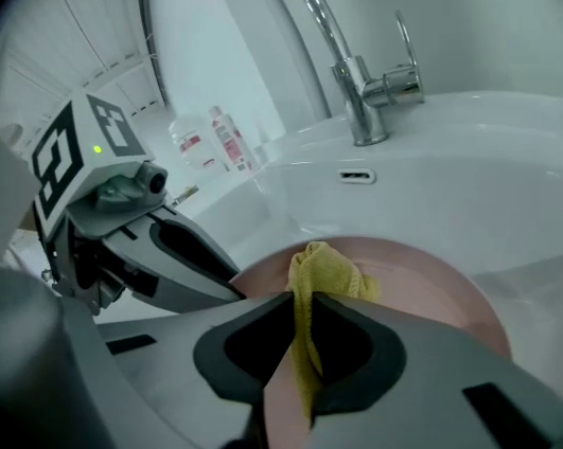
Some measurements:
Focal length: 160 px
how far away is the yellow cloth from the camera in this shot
~99 mm
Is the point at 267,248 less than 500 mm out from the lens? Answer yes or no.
Yes
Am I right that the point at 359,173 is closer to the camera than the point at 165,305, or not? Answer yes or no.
No
